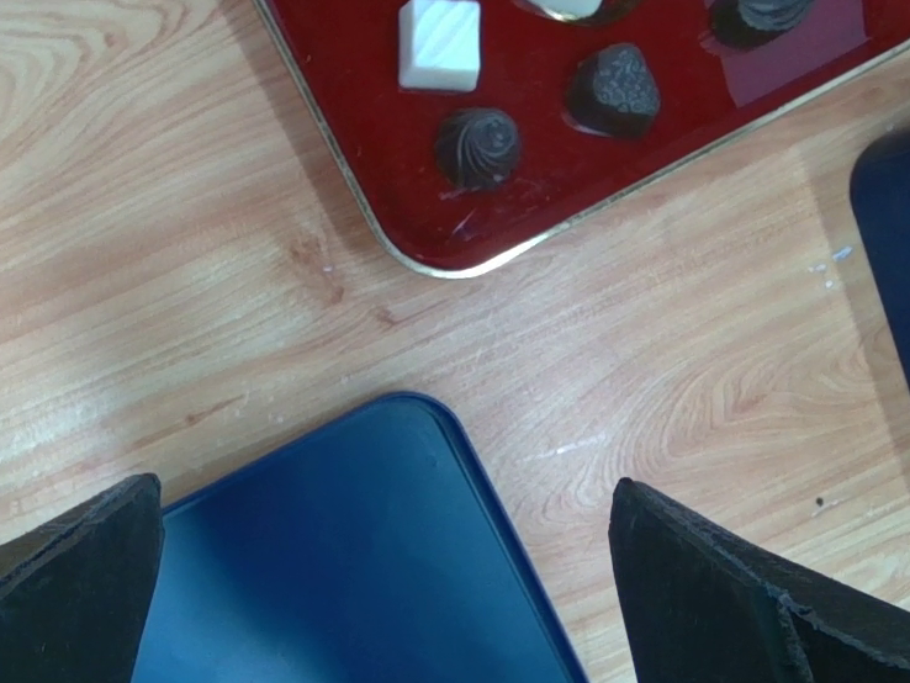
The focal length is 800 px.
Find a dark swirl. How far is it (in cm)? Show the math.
Location: (480, 143)
Edges: (434, 149), (520, 149)
Span in pixels = 520 − 434 = 86 px
True span ≈ 3.0 cm
Distance = focal length × true span / span in pixels = 800 × 3.0 / 86 = 27.9 cm
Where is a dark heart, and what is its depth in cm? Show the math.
Location: (612, 89)
Edges: (592, 56), (633, 139)
Span in pixels = √((633 − 592)² + (139 − 56)²) = 93 px
True span ≈ 3.3 cm
Distance = focal length × true span / span in pixels = 800 × 3.3 / 93 = 28.4 cm
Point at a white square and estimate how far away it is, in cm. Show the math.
Location: (439, 43)
Edges: (398, 43), (480, 43)
Span in pixels = 480 − 398 = 82 px
True span ≈ 2.7 cm
Distance = focal length × true span / span in pixels = 800 × 2.7 / 82 = 26.3 cm
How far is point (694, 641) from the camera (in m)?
0.11
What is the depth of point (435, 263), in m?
0.28
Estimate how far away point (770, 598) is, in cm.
8.9
